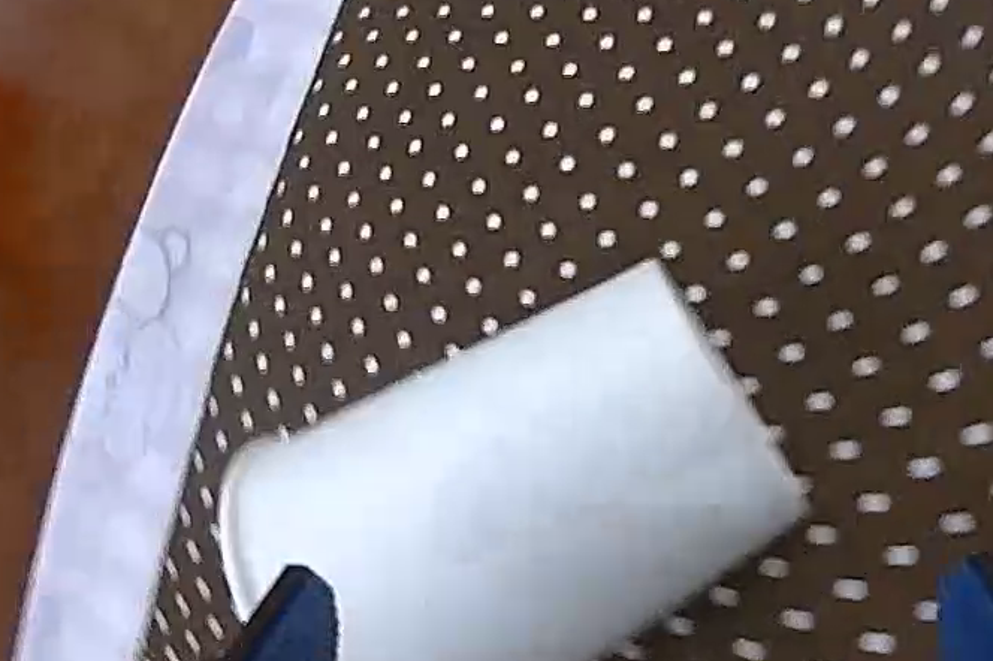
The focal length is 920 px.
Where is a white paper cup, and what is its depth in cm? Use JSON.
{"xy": [513, 509], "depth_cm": 14.4}
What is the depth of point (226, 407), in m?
0.253
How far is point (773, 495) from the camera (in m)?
0.155
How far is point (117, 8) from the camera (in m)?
0.359
